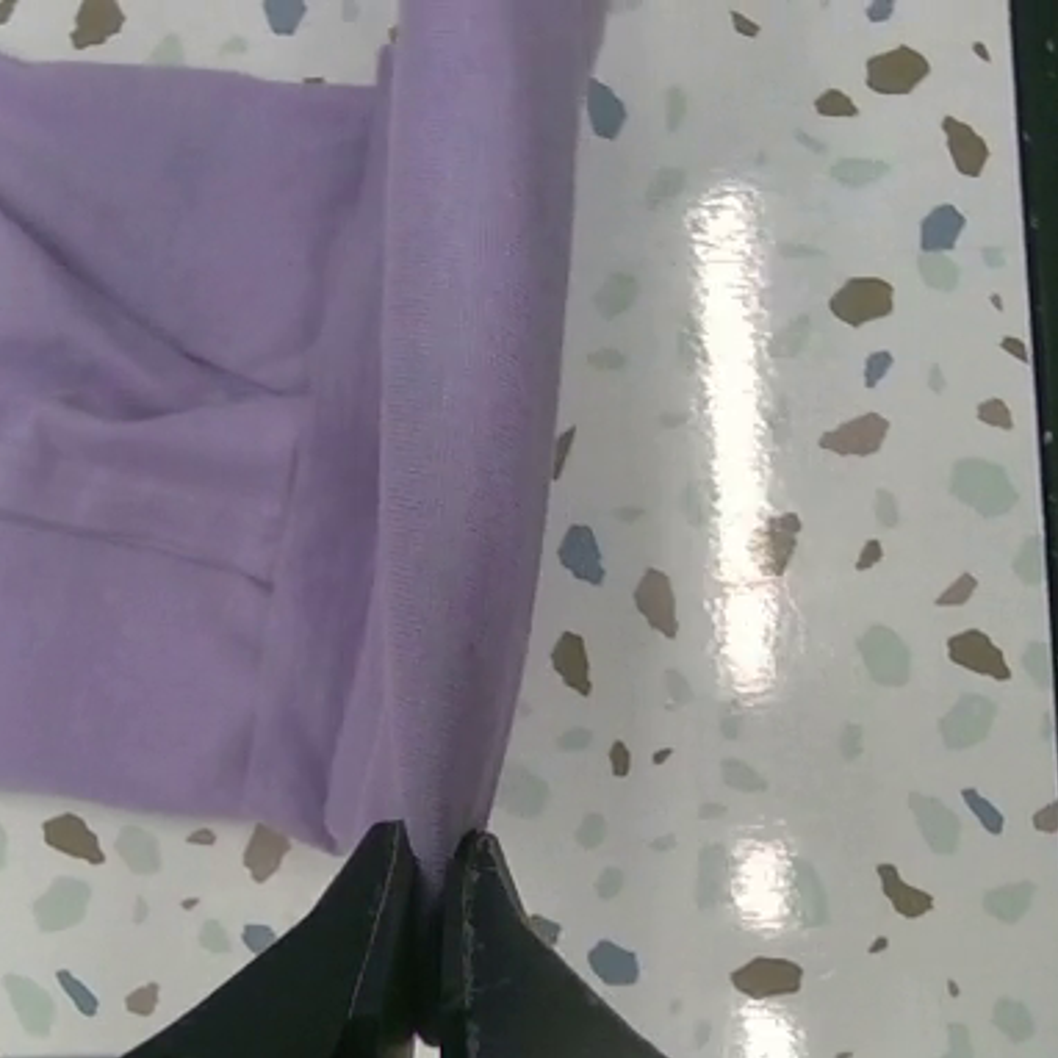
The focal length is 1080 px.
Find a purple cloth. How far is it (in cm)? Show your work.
Pixel: (92, 416)
Edge pixels: (96, 67), (96, 799)
Size in pixels = 799 - 67 = 732 px
True size ≈ 22.2 cm
Depth = focal length × true size / size in pixels = 1080 × 22.2 / 732 = 32.8 cm
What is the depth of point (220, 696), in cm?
32.2
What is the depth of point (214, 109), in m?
0.325
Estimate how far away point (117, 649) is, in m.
0.322
